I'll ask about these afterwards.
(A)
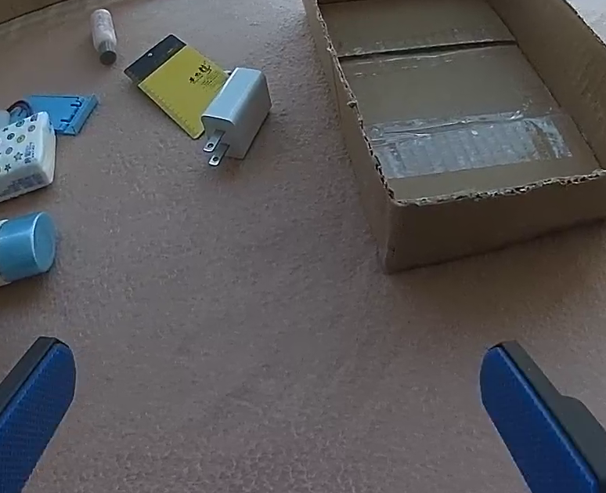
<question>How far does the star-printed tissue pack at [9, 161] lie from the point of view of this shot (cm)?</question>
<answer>28.2 cm</answer>
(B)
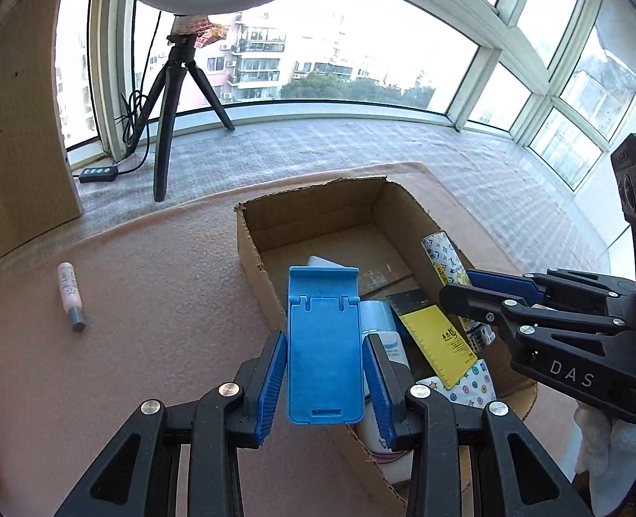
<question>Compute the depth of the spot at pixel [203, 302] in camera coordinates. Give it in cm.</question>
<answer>21.3 cm</answer>
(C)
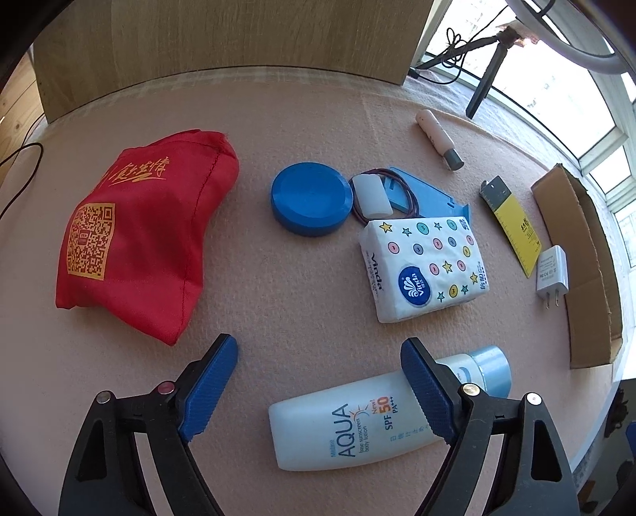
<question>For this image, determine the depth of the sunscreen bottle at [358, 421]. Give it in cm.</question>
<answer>9.2 cm</answer>
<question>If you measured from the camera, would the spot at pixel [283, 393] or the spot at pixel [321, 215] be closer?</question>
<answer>The spot at pixel [283, 393]</answer>
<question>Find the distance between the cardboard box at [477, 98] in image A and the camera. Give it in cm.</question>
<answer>30.4 cm</answer>
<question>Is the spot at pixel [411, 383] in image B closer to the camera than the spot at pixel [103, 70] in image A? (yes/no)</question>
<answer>Yes</answer>
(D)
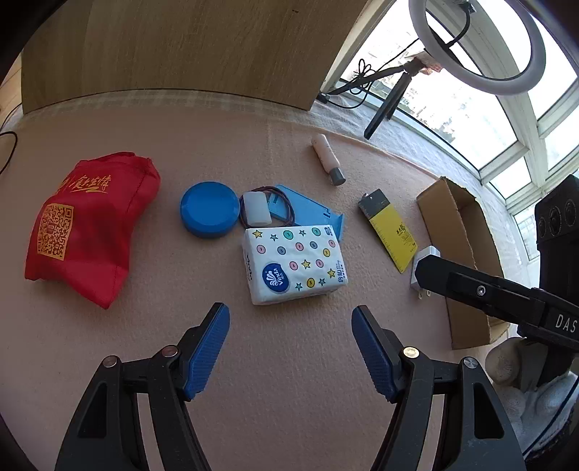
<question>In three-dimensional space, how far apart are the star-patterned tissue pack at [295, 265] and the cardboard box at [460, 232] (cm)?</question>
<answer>24.8 cm</answer>
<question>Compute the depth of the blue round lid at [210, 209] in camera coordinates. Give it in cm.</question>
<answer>16.8 cm</answer>
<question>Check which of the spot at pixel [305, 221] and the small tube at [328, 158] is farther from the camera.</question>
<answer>The small tube at [328, 158]</answer>
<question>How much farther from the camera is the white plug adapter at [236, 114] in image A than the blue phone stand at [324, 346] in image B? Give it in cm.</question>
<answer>15.0 cm</answer>
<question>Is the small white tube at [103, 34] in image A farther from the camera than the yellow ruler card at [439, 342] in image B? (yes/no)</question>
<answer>Yes</answer>
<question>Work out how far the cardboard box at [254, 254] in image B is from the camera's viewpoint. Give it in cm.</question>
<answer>17.7 cm</answer>
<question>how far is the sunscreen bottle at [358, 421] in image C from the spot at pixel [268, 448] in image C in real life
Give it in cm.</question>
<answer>5.3 cm</answer>
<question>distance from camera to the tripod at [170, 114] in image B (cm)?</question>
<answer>24.0 cm</answer>
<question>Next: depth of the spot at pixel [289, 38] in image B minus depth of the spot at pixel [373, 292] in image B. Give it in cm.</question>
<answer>11.4 cm</answer>
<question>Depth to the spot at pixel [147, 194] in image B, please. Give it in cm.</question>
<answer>27.5 cm</answer>
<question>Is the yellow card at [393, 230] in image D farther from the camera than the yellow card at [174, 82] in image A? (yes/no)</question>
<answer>No</answer>
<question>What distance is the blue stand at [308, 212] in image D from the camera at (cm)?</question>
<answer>21.5 cm</answer>
